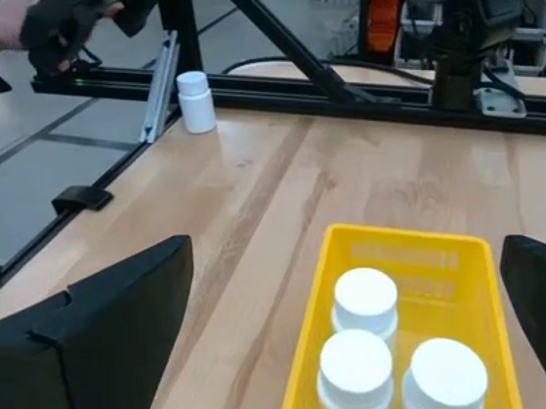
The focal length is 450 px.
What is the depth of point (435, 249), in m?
0.31
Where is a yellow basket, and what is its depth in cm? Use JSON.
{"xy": [439, 268], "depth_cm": 31.8}
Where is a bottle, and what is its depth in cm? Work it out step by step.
Position in the image: (353, 382)
Edges: (318, 375), (391, 375)
Apparent size = 391 − 318 = 73 px
True size ≈ 3.5 cm
Distance from the camera = focal length × true size ÷ apparent size = 450 × 3.5 ÷ 73 = 21.6 cm
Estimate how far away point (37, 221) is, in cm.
170.7
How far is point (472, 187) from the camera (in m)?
0.45
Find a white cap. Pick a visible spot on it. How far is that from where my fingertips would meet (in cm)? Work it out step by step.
Where the fingertips would meet: at (344, 252), depth ≈ 10.9 cm
White cap: at (365, 290), depth ≈ 25.5 cm
Ahead = object depth − fingertip depth = 25.5 − 10.9 = 14.6 cm
Right of the fingertips ≈ 2.6 cm
Down from the fingertips ≈ 4.7 cm
Straight-line distance = √(ahead² + right² + down²) = √(14.6² + 2.6² + 4.7²) = 15.6 cm
